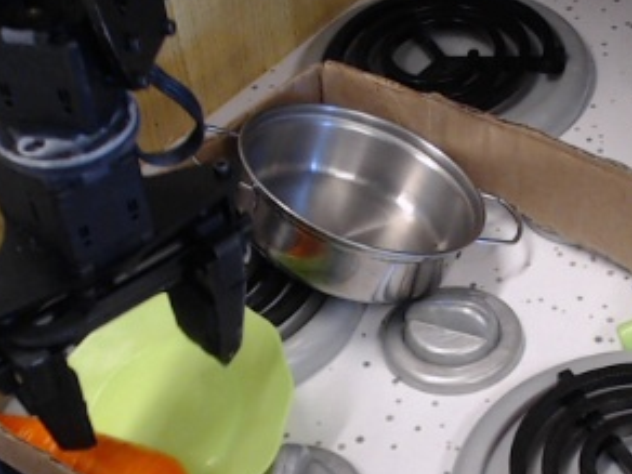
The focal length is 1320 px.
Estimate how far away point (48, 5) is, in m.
0.33
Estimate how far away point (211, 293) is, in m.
0.42
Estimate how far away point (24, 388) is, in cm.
38.2
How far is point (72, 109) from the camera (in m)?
0.34
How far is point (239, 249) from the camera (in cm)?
41.3
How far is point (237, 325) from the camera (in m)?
0.43
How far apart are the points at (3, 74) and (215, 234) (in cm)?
9.3
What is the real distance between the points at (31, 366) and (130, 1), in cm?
11.0
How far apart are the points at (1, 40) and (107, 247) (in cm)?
7.1
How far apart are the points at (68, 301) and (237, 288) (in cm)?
5.4
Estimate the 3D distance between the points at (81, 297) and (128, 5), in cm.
10.0
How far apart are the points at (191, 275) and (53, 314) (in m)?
0.05
